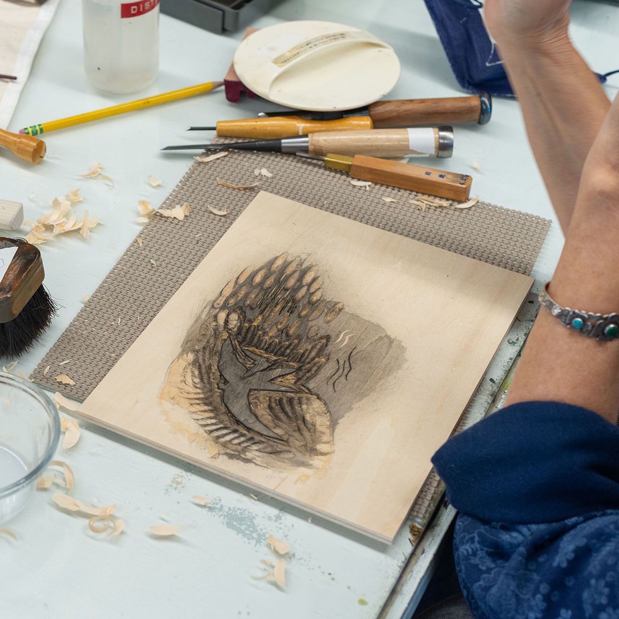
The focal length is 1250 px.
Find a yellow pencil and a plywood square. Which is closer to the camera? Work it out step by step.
Yellow pencil: at (122, 107), depth ≈ 93.8 cm
Plywood square: at (315, 360), depth ≈ 74.5 cm
Compare the depths: 74.5 < 93.8
Closer: plywood square
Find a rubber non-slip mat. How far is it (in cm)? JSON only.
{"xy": [203, 229], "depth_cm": 84.0}
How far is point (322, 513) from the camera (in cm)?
68.0
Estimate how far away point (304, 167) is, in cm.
89.0
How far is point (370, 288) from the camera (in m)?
0.785
